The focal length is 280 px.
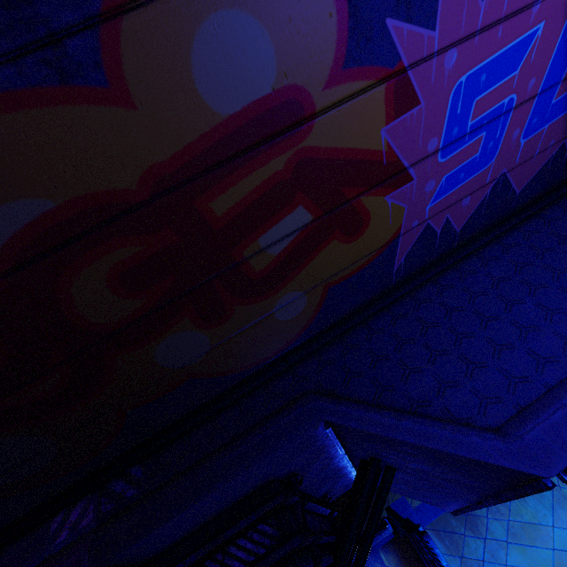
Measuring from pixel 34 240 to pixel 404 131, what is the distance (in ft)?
9.92

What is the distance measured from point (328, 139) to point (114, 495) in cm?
463

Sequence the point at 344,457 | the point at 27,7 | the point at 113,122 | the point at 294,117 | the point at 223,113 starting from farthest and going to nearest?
the point at 344,457, the point at 294,117, the point at 223,113, the point at 113,122, the point at 27,7

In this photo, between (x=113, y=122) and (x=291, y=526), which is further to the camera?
(x=291, y=526)

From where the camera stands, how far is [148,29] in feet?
4.87

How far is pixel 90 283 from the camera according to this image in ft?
7.05

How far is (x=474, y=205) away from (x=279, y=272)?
291cm

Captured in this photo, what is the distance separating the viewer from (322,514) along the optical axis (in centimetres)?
547

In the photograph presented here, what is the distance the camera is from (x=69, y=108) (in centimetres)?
153

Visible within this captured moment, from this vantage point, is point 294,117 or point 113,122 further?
point 294,117

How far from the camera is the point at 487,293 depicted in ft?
12.5

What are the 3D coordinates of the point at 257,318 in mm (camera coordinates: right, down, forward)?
(-298, 399, 3234)

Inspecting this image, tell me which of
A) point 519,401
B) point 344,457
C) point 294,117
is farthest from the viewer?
point 344,457

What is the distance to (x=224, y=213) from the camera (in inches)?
90.3

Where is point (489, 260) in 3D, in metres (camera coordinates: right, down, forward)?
(3.00, -0.33, 4.13)

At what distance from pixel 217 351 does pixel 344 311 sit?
179 cm

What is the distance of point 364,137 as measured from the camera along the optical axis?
2.45m

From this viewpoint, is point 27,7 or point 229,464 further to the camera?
point 229,464

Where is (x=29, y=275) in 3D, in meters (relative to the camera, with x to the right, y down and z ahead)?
(-1.73, -0.06, 1.93)

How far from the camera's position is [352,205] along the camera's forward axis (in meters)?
2.85

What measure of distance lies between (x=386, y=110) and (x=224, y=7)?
1450 millimetres

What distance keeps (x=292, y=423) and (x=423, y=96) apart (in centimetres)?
356

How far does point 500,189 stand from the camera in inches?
152
